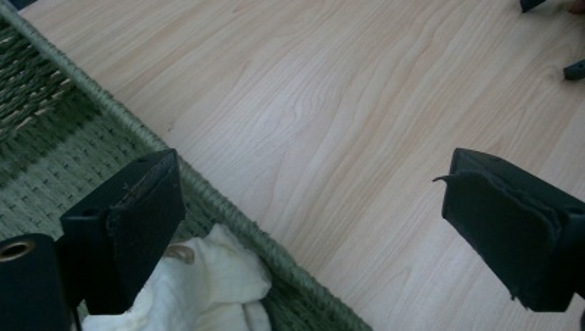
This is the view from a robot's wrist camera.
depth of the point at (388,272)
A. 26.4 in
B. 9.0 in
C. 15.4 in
B.
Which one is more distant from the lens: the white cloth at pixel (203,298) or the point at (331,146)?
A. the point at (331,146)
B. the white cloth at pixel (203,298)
A.
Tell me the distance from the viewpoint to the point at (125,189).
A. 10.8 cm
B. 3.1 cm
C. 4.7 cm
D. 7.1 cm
D.
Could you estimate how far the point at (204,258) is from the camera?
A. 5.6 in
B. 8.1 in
B.
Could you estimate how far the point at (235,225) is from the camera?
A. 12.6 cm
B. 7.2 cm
A.
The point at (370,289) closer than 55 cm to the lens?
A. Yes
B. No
A.
